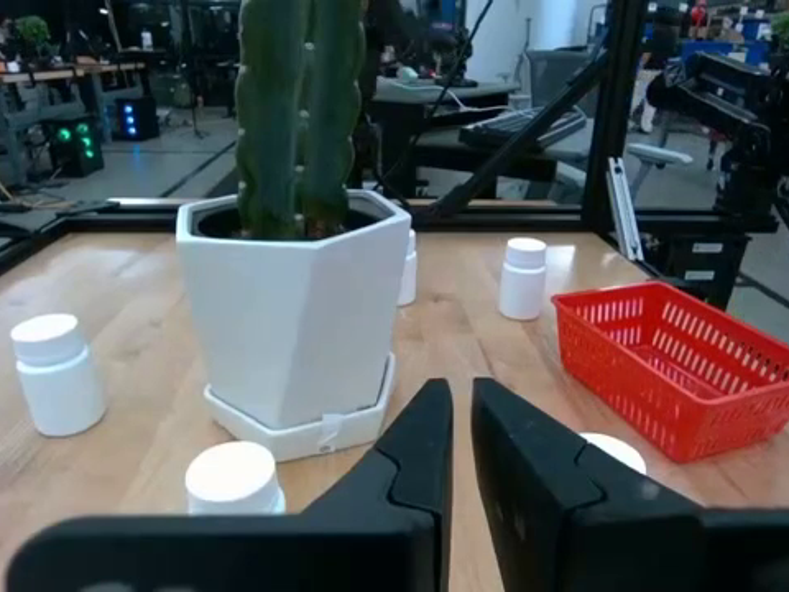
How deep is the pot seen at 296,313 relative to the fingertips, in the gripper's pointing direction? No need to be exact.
Close to 16 centimeters.
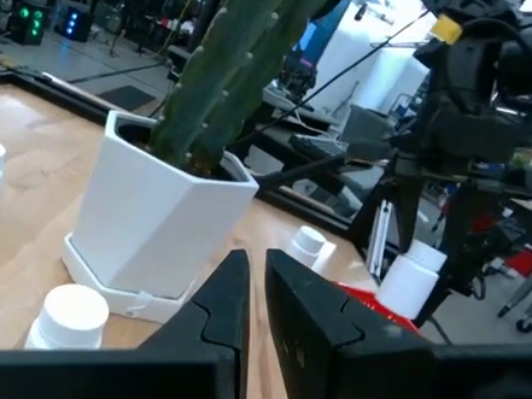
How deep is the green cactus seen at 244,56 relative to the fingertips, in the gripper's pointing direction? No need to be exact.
Close to 20 centimeters.
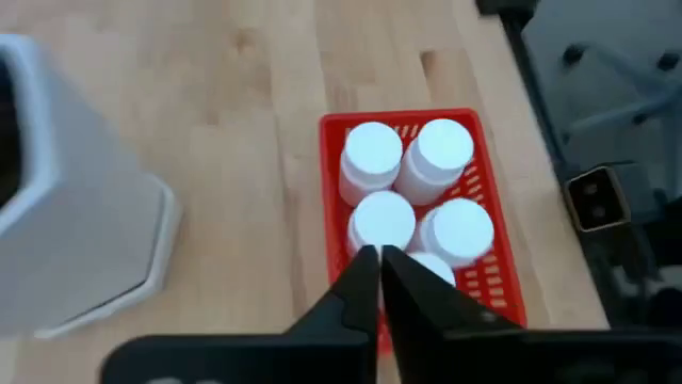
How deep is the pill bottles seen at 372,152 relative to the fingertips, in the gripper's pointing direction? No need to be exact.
Close to 11 centimeters.
